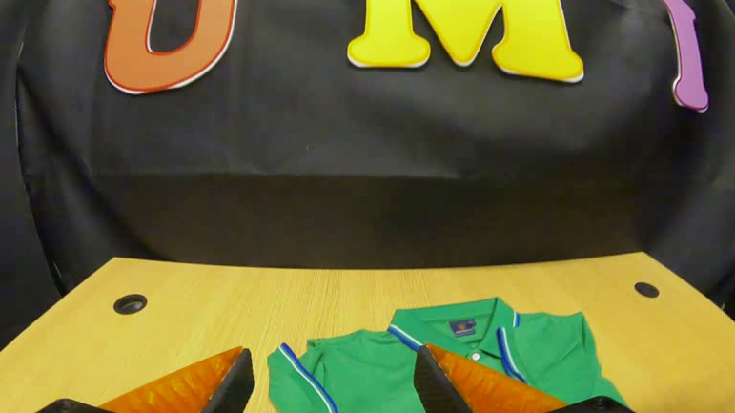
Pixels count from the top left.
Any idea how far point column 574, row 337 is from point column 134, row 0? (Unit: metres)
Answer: Taking depth into account, point column 574, row 337 and point column 134, row 0 are 0.796 m apart.
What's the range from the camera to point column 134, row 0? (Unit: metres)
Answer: Point column 134, row 0 appears at a camera distance of 0.256 m.
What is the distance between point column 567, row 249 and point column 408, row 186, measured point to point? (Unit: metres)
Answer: As the crow flies, point column 567, row 249 to point column 408, row 186 is 0.338 m.
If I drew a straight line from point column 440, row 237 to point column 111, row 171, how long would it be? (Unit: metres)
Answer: Straight-line distance, point column 440, row 237 to point column 111, row 171: 0.522 m.
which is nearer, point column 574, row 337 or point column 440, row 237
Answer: Of point column 574, row 337 and point column 440, row 237, nearest the camera position is point column 574, row 337.
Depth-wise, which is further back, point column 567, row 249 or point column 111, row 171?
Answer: Comparing how far point column 567, row 249 and point column 111, row 171 are from the camera, the farther is point column 567, row 249.
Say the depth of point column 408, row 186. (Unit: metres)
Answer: In camera coordinates, point column 408, row 186 has a depth of 0.391 m.
